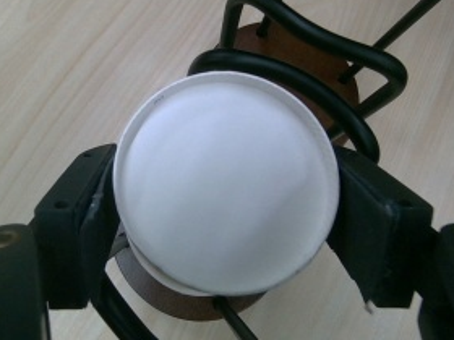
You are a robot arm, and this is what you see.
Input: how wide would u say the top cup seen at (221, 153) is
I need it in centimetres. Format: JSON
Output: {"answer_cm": 5.1}
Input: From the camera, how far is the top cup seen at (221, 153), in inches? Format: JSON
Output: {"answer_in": 3.2}
